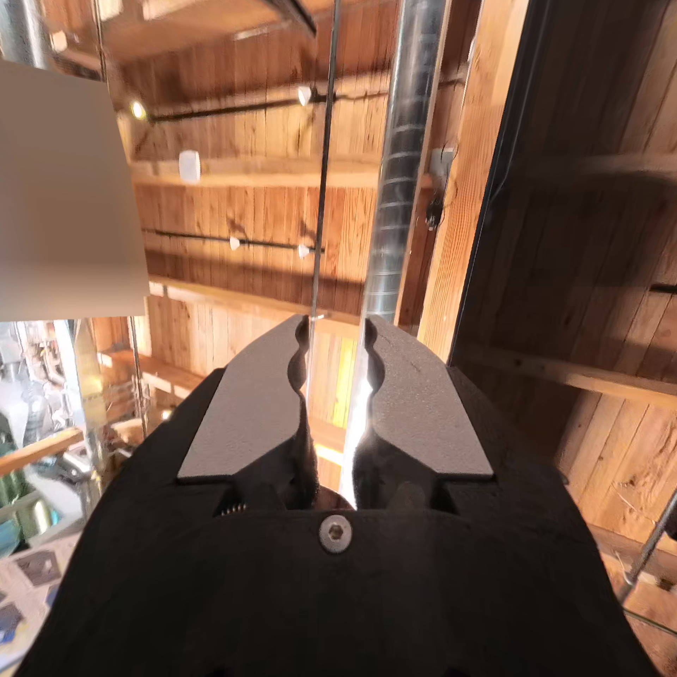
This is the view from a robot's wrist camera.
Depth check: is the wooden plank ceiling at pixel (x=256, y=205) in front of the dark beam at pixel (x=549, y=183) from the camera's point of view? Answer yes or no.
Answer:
No
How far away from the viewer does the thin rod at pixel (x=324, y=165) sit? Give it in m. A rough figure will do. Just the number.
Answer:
2.0
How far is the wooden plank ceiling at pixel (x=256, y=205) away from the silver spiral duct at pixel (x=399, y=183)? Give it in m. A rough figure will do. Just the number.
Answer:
1.9
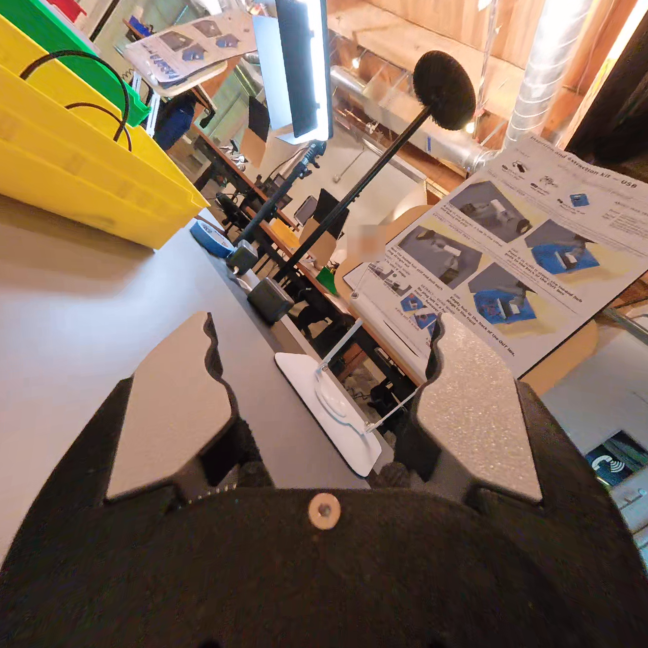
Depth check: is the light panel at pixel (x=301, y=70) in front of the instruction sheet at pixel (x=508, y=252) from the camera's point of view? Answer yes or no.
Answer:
No
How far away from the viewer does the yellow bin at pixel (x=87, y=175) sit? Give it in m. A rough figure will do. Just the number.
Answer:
0.3
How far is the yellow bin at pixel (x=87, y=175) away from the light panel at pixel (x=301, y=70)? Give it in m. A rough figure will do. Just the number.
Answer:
0.6
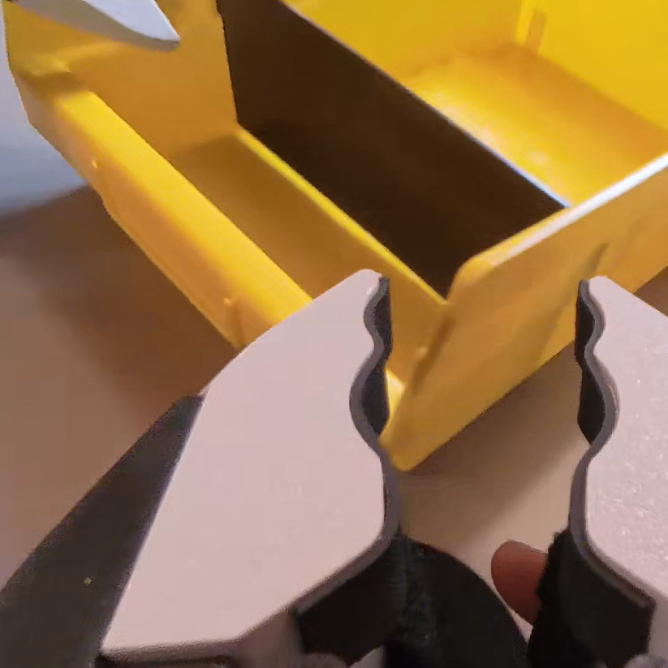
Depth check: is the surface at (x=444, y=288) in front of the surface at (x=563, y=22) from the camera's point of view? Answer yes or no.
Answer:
Yes
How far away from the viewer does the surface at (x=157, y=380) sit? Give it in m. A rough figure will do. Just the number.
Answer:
0.2
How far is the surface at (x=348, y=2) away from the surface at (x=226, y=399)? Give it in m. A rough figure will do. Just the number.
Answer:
0.3
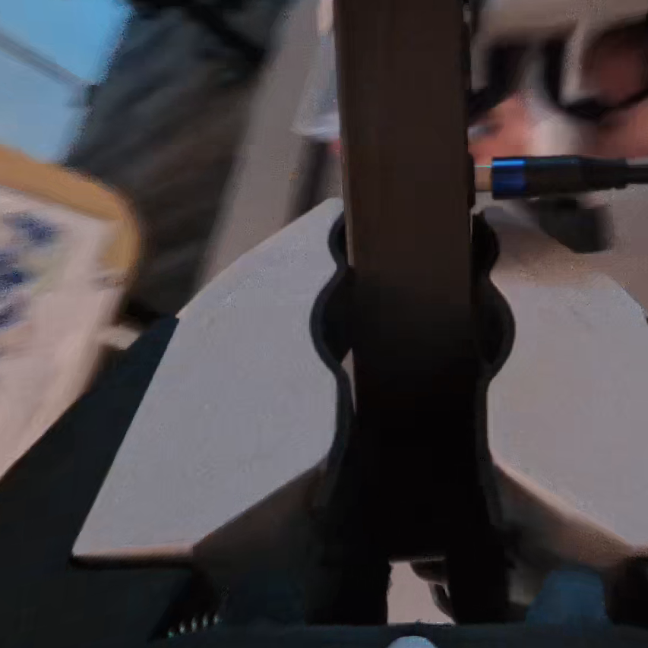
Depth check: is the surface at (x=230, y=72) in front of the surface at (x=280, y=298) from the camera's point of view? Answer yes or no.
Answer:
No
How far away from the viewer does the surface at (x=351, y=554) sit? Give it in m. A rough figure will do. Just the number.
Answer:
0.1
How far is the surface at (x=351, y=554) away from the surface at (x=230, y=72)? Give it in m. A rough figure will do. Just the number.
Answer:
3.1
